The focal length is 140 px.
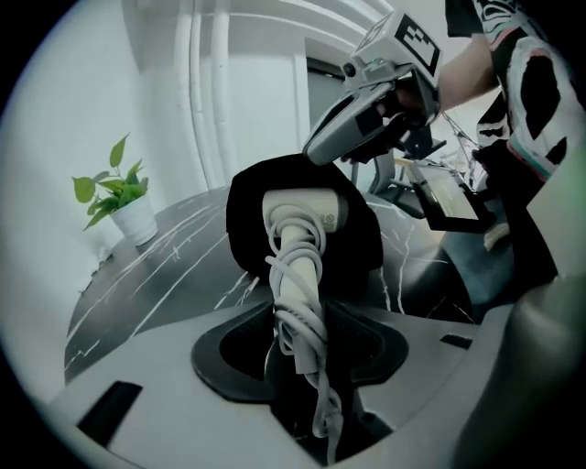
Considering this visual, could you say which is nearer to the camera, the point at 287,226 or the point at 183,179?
the point at 287,226

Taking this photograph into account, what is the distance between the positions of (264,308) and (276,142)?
1.05 meters

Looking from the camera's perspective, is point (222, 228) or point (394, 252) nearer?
point (394, 252)

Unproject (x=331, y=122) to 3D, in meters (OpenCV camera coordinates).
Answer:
(0.033, -0.102, 0.104)

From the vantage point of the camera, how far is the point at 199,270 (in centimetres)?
16.6

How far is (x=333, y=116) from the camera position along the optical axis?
0.412ft

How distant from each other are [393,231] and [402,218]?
68 millimetres

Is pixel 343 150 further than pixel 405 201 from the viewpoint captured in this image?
No

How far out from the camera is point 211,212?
0.32 m

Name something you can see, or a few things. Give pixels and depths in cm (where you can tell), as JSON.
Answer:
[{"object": "black cloth bag", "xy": [366, 242]}, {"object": "hair dryer", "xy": [302, 214], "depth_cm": 12.5}]

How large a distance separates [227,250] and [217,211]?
18.2cm

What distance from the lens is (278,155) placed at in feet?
3.03

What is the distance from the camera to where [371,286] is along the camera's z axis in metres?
0.14

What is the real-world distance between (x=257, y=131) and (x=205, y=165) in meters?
0.41

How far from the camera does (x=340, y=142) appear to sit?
0.342 feet

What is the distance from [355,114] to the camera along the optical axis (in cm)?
8.6

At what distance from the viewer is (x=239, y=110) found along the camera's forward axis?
634 mm

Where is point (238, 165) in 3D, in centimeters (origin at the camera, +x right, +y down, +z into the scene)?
(-32.7, -39.3, 71.3)
